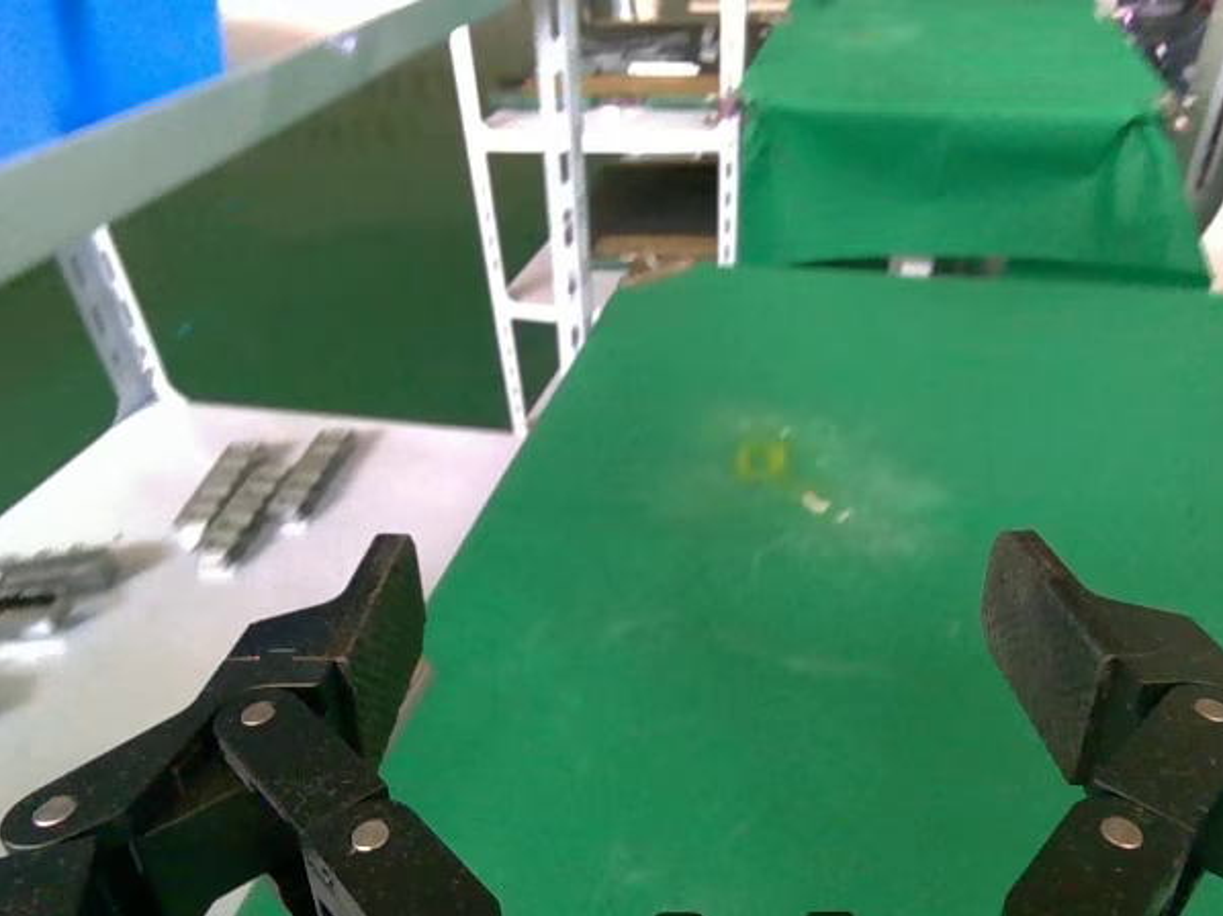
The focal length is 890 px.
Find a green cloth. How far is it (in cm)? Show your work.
Position in the image: (958, 138)
Opposite edges: (747, 124), (1170, 145)
Size in pixels = sqrt((1170 - 747)^2 + (145 - 124)^2) = 424 px
Physical size: about 56.7 cm
Distance from the camera = focal length * physical size / size in pixels = 890 * 56.7 / 424 = 119.0 cm
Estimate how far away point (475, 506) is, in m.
0.72
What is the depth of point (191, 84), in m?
0.29
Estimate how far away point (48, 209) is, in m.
0.23
